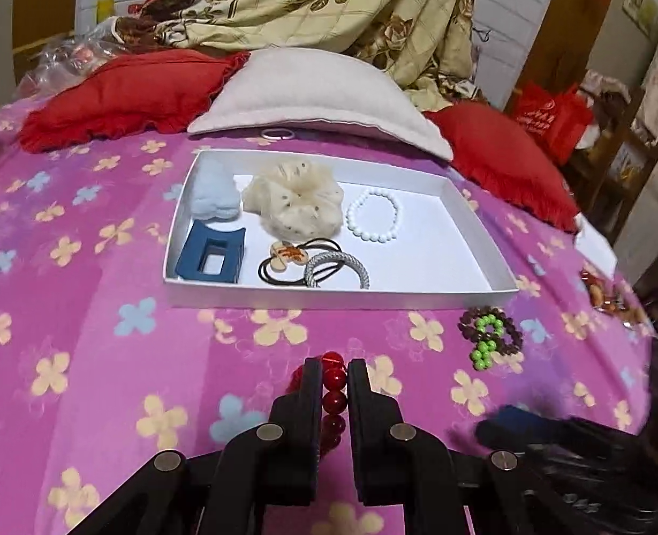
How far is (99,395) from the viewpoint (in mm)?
178

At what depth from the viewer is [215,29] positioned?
26.92 inches

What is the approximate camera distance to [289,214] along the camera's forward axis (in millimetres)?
308

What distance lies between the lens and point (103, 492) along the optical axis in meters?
0.134

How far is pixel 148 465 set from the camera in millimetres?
60

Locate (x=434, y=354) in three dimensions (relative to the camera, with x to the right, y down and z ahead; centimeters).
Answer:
(9.1, 7.4, 26.8)

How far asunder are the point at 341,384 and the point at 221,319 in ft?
0.525

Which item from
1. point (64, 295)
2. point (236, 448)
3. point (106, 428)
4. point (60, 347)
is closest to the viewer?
point (236, 448)

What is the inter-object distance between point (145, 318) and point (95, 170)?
0.871 ft

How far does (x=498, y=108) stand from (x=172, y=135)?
4.399 feet

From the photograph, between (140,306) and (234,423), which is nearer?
(234,423)

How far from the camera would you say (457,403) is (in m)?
0.238

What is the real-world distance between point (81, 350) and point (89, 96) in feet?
1.482

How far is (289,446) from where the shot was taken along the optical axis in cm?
7.2

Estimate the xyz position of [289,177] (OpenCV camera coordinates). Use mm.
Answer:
(-42, -97, 345)

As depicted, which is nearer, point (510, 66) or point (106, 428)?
point (106, 428)

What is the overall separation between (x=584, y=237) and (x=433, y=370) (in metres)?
0.503

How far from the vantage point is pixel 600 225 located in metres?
1.130

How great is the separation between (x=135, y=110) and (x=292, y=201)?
34.3 centimetres

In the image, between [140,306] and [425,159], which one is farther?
[425,159]

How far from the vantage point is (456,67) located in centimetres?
93.3

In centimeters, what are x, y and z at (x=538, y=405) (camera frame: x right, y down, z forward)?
(20.0, 12.7, 24.8)

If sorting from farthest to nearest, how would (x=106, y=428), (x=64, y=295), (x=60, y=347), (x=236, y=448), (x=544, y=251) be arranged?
1. (x=544, y=251)
2. (x=64, y=295)
3. (x=60, y=347)
4. (x=106, y=428)
5. (x=236, y=448)
